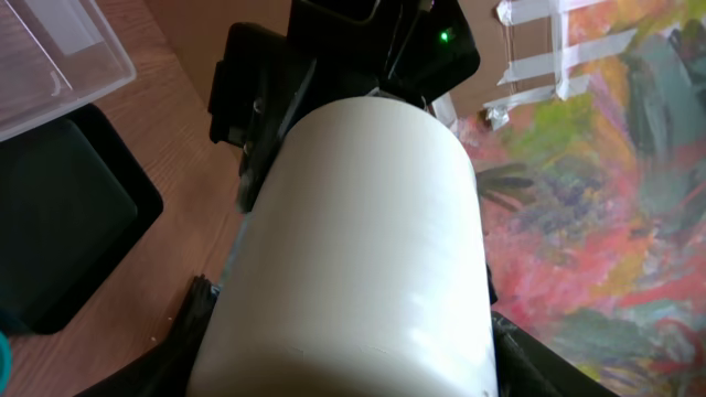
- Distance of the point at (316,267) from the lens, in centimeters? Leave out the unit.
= 7.1
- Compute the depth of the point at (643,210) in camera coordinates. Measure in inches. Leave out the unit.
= 39.8
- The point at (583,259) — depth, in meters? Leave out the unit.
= 1.103
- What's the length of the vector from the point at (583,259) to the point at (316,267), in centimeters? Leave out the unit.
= 126.8
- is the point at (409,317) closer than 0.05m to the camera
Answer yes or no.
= No.
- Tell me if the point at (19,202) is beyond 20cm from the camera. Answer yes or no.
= Yes.
